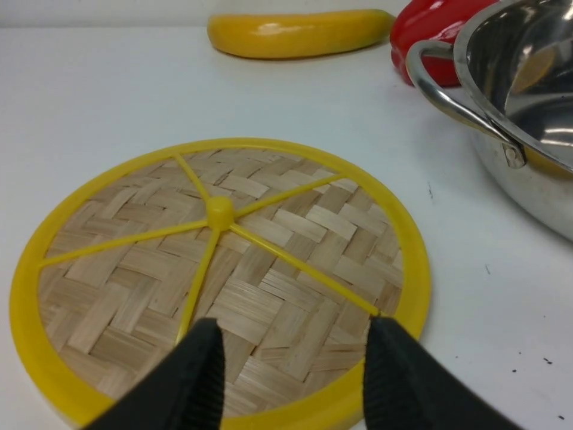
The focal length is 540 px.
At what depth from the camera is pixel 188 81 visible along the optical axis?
46.2 cm

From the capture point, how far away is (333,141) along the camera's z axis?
397 millimetres

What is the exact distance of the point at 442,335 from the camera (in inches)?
10.81

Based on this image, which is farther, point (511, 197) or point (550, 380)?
point (511, 197)

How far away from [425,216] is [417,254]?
51 mm

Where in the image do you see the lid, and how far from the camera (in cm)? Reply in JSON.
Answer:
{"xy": [258, 257], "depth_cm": 27.2}

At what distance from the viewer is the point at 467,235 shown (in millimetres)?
327

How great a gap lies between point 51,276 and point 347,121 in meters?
0.242

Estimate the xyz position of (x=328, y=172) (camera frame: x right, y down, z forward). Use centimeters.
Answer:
(2.6, -2.6, 33.9)

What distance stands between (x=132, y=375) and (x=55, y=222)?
0.392 ft

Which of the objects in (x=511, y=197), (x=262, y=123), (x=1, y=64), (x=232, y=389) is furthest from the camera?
(x=1, y=64)

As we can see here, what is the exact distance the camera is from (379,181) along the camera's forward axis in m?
0.364

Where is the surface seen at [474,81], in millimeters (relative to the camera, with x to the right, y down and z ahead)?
(112, -80, 324)

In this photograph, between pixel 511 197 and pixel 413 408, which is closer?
pixel 413 408

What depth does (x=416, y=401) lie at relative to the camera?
0.270 feet

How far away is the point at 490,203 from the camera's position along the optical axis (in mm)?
347

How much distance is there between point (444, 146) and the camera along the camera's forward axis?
39.2 centimetres

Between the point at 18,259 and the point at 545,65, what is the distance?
391 millimetres
